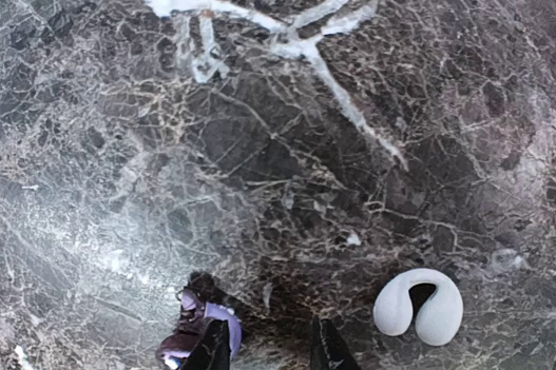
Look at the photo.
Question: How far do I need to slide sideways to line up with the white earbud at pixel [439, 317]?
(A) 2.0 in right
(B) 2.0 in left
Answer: A

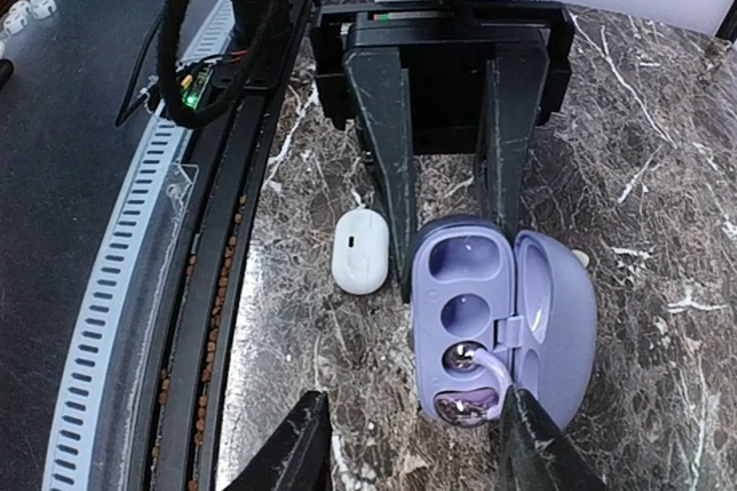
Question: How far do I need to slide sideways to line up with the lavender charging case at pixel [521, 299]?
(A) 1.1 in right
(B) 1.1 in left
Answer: A

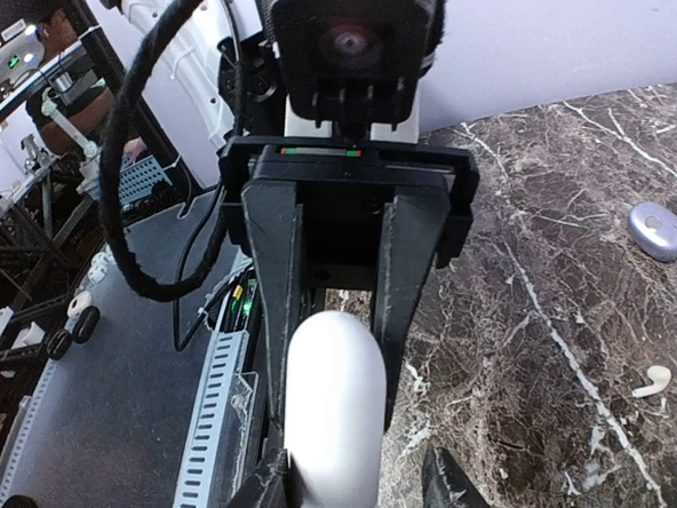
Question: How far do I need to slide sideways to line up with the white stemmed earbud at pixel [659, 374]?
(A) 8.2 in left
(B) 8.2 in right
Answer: B

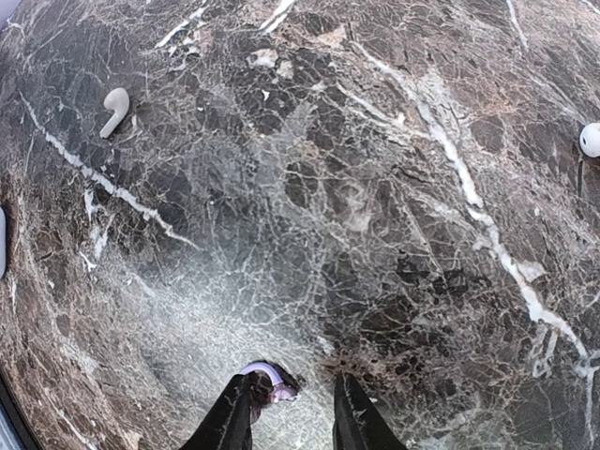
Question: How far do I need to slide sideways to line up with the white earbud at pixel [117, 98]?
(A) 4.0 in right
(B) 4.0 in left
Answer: B

